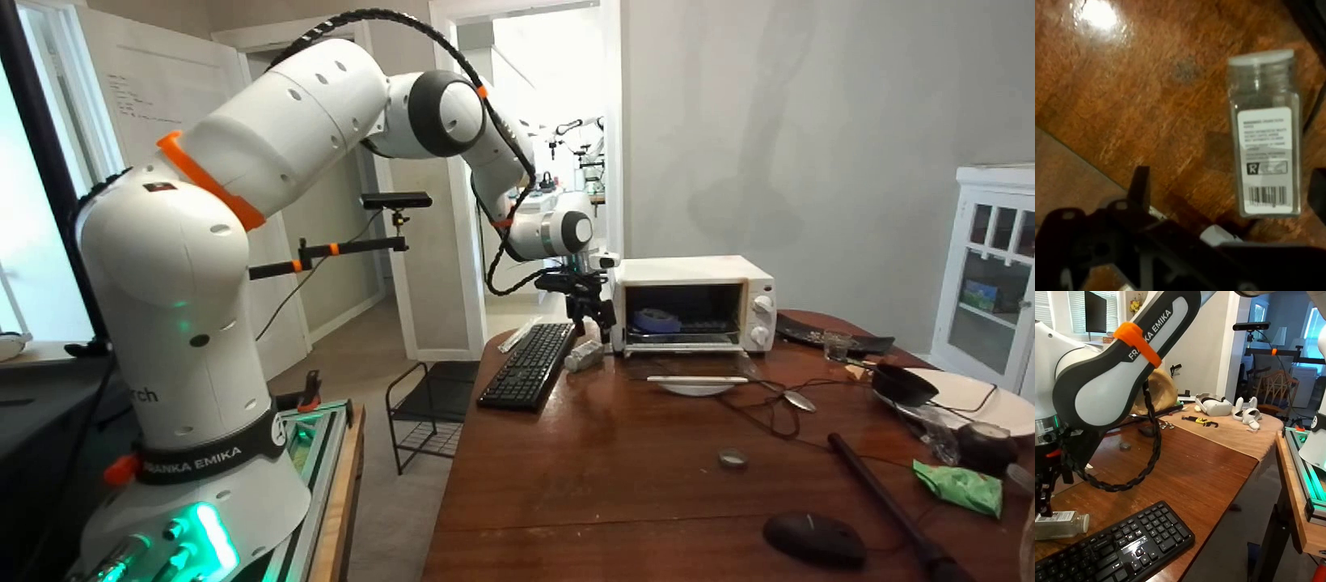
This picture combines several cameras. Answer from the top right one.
Q: Estimate, in the real 3D scene, the distance from point (1189, 148) to the table near (1154, 93). Report lengths in mm.
A: approximately 52 millimeters
Q: Quick one: depth of the table near (1154, 93)? Report lengths in mm.
A: approximately 224 millimeters
Q: Would point (1189, 148) be more than 600 millimeters from the camera in this shot? Answer yes or no.
A: no
Q: the depth at point (1201, 93)? Report lengths in mm.
A: approximately 221 millimeters
Q: distance from point (1322, 43) to point (1089, 168)? Report lengths in mm.
A: approximately 198 millimeters
Q: Is point (1173, 252) more in the foreground than point (1322, 43)? Answer yes or no.
A: yes
Q: camera to point (1192, 111) distance pls
Report lengths in mm.
A: approximately 226 millimeters
